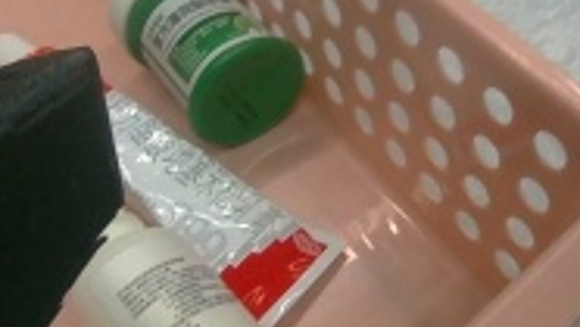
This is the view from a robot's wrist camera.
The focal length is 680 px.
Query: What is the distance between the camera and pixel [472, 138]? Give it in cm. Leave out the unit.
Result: 15.2
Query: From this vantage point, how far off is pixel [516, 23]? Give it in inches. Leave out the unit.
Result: 9.7
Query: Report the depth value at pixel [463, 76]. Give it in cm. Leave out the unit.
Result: 14.4
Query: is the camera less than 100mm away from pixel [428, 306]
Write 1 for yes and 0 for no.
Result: 0
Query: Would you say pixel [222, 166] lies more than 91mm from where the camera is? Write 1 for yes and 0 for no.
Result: 1
